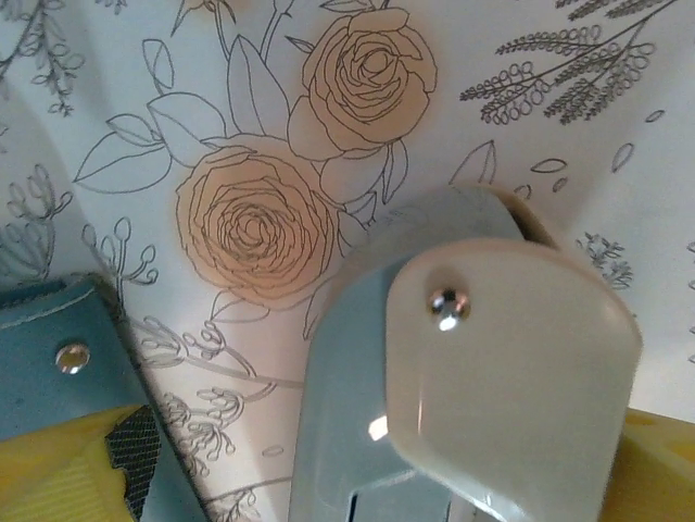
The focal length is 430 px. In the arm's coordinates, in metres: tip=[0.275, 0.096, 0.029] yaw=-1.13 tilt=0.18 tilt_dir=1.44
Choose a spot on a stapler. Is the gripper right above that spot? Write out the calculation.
Stapler: at (478, 359)
Going straight down, the gripper lands at: (356, 422)
Error right in the image ≈ 0.020 m
Error up in the image ≈ 0.031 m
Image right, in the arm's axes = (cos(yaw), sin(yaw)) = (cos(-1.13), sin(-1.13)) = (0.427, -0.904)
Image up, in the arm's axes = (-sin(yaw), cos(yaw)) = (0.904, 0.427)
Move = error right × image right + error up × image up = 0.020 × (0.427, -0.904) + 0.031 × (0.904, 0.427) = (0.037, -0.005) m
Goal = tip + move = (0.275, 0.096) + (0.037, -0.005) = (0.312, 0.091) m
Length of the move = √(0.037² + (-0.005)²) = 0.037 m
Lined up (within 0.02 m)? 0.037 ≥ 0.02, so no
